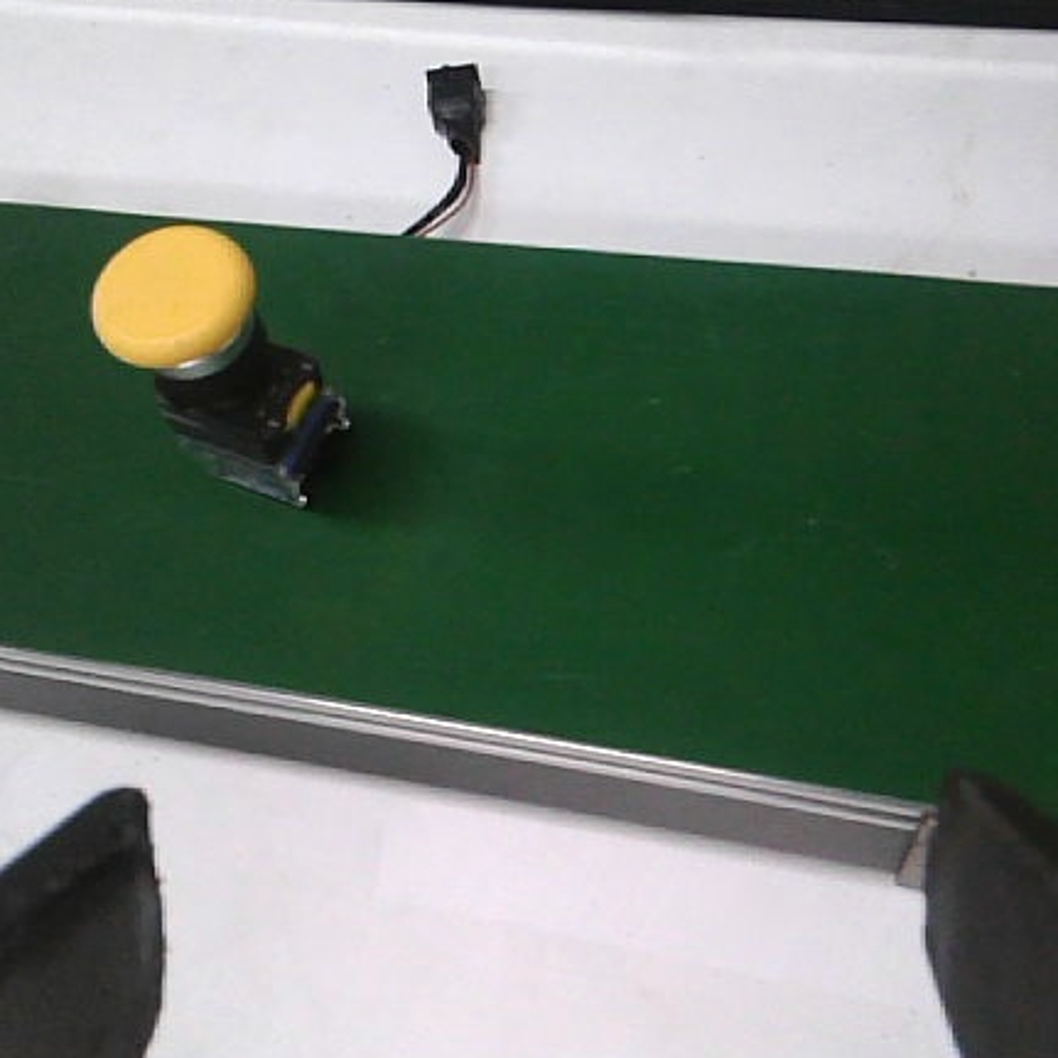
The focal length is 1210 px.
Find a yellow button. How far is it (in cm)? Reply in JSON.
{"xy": [173, 295], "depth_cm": 26.0}
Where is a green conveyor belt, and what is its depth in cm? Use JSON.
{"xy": [828, 529], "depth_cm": 30.6}
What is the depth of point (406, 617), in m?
0.31
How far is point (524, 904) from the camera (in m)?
0.35
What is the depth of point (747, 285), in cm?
34.1
